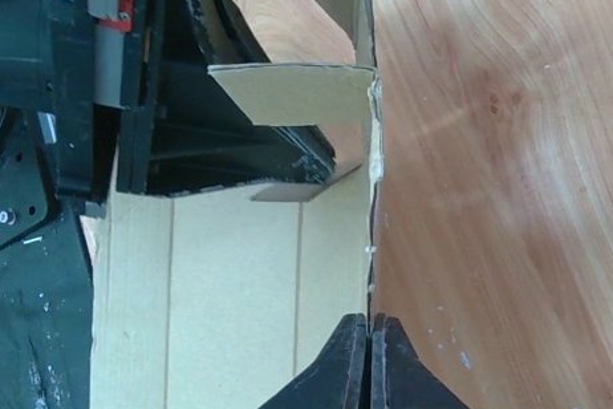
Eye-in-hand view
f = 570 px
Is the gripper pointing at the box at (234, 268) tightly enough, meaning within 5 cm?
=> no
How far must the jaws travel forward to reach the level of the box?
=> 10.4 cm
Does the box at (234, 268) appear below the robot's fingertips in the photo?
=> no
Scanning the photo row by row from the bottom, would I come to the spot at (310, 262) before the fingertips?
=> no
